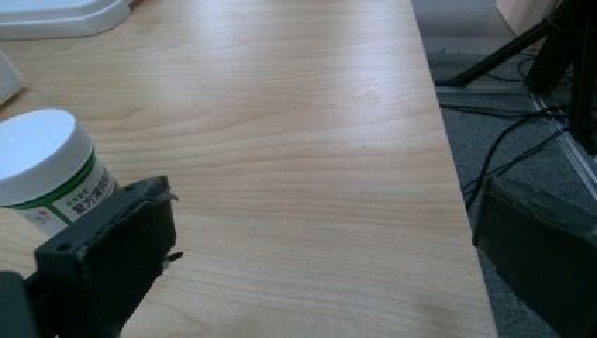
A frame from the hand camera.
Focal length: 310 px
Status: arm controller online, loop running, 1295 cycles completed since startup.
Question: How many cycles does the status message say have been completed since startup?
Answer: 1295 cycles

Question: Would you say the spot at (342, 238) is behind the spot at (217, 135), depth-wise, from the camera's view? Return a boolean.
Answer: False

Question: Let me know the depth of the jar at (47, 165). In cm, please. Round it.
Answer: 10

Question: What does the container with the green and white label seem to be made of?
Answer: plastic

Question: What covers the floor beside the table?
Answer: grey carpet

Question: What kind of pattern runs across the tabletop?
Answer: wood grain

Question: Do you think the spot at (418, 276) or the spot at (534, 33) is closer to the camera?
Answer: spot at (418, 276)

